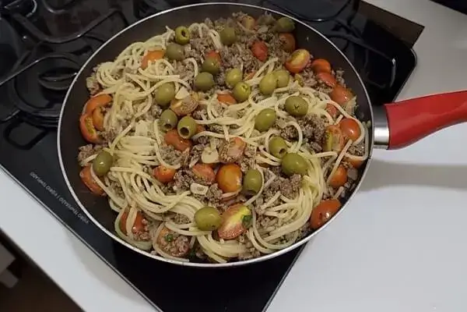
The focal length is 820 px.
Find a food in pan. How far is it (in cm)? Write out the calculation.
Location: (220, 139)
Edges: (80, 148), (367, 132)
Apparent size = sqrt((367 - 80)^2 + (148 - 132)^2) = 287 px
Physical size ≈ 25.4 cm
Distance = focal length * physical size / apparent size = 820 * 25.4 / 287 = 72.6 cm
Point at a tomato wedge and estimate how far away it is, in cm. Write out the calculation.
Location: (234, 221)
Edges: (221, 238), (247, 207)
Apparent size = sqrt((247 - 221)^2 + (238 - 207)^2) = 40 px
Physical size ≈ 3.3 cm
Distance = focal length * physical size / apparent size = 820 * 3.3 / 40 = 67.7 cm
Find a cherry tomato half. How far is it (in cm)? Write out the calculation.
Location: (324, 212)
Edges: (310, 226), (338, 200)
Apparent size = sqrt((338 - 310)^2 + (226 - 200)^2) = 38 px
Physical size ≈ 3.2 cm
Distance = focal length * physical size / apparent size = 820 * 3.2 / 38 = 69.1 cm
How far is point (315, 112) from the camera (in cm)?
73.6
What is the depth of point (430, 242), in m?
0.714
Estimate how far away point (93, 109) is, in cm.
75.1
